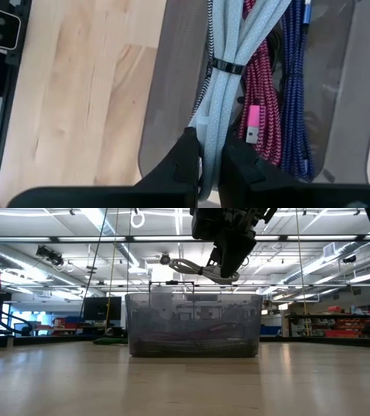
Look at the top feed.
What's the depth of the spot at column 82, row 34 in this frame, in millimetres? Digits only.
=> 277
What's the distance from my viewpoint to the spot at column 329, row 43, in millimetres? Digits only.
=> 197
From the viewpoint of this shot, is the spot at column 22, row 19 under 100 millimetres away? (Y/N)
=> N.
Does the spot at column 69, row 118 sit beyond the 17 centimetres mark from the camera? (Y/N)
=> Y.
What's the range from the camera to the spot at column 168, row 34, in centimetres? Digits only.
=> 24.3
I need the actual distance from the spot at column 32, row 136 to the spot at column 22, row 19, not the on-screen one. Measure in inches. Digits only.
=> 6.0
